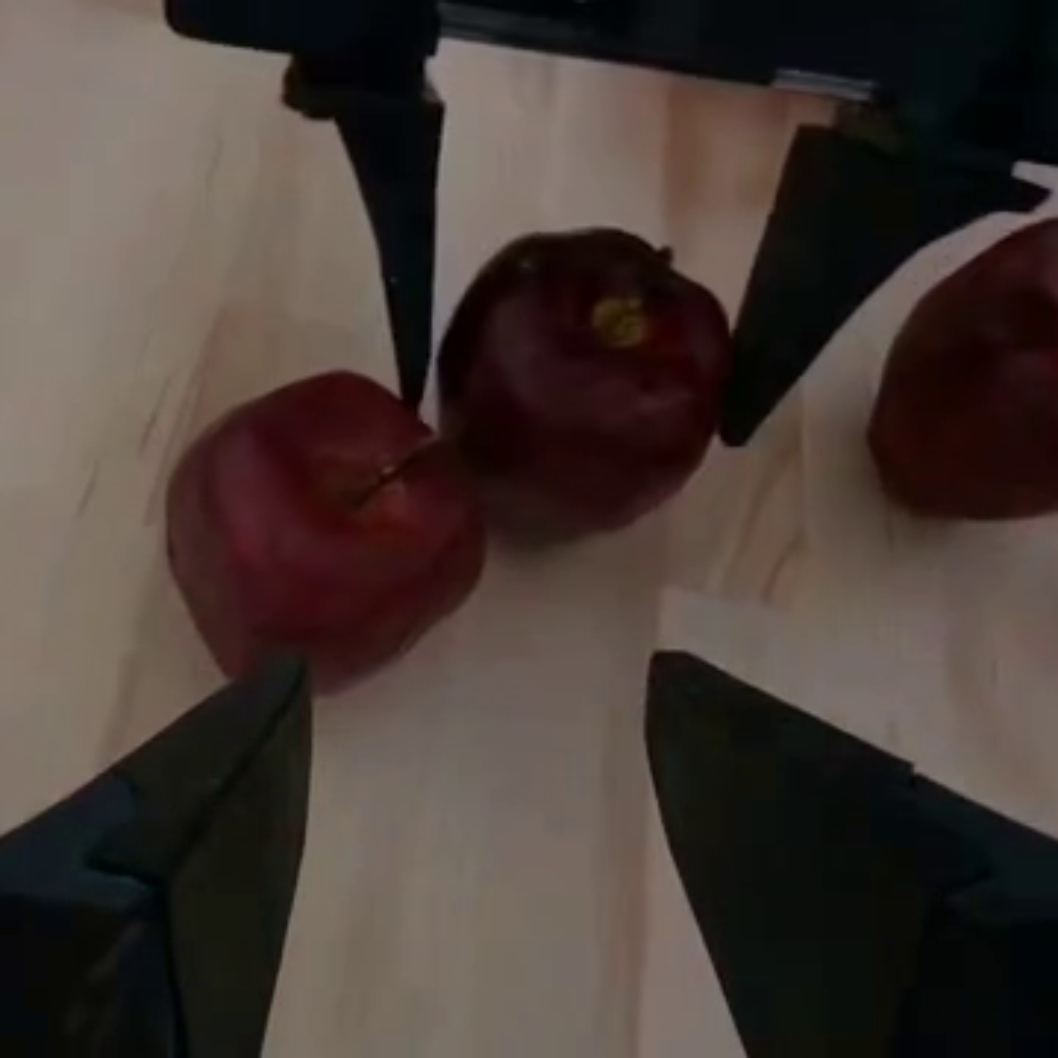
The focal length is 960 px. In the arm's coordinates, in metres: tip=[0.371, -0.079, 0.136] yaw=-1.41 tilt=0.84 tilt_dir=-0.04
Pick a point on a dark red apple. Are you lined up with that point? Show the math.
Dark red apple: pixel (1056, 357)
Going straight down, the gripper lands at: (334, 865)
Gap right in the image: about 0.163 m
Gap up in the image: about 0.111 m
Image right, in the arm's axes = (cos(yaw), sin(yaw)) = (cos(-1.41), sin(-1.41)) = (0.160, -0.987)
Image up, in the arm's axes = (-sin(yaw), cos(yaw)) = (0.987, 0.160)
Move = gap right * image right + gap up * image up = 0.163 * (0.160, -0.987) + 0.111 * (0.987, 0.160) = (0.136, -0.143) m
Goal = tip + move = (0.371, -0.079) + (0.136, -0.143) = (0.507, -0.222) m
Distance to move = sqrt(0.136^2 + (-0.143)^2) = 0.197 m
Lined up (within 0.02 m)? 0.197 >= 0.02, so no
